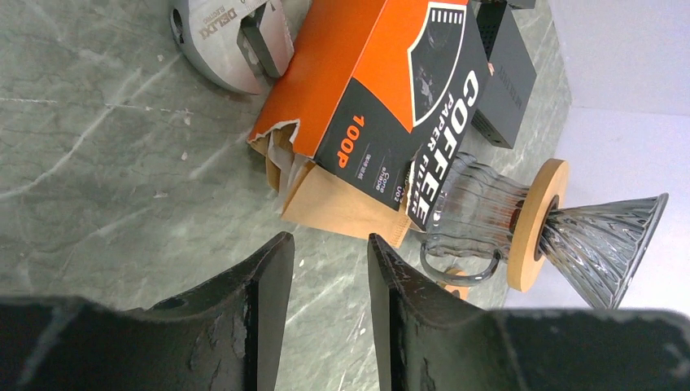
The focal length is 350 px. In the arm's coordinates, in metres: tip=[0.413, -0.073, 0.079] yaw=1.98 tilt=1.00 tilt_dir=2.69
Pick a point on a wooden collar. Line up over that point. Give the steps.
Wooden collar: at (538, 224)
Going straight down, the gripper lands at: (239, 204)
Gap right in the picture ≈ 0.195 m
Gap up in the picture ≈ -0.040 m
Picture right, in the arm's axes = (cos(yaw), sin(yaw)) = (cos(1.98), sin(1.98)) = (-0.398, 0.917)
Picture up, in the arm's axes = (-sin(yaw), cos(yaw)) = (-0.917, -0.398)
Move = gap right * picture right + gap up * picture up = 0.195 * (-0.398, 0.917) + (-0.040) * (-0.917, -0.398) = (-0.041, 0.195) m
Target = tip + move = (0.413, -0.073) + (-0.041, 0.195) = (0.372, 0.122) m
Distance to move = sqrt((-0.041)^2 + 0.195^2) = 0.199 m
Already lined up (within 0.02 m)? 0.199 >= 0.02, so no
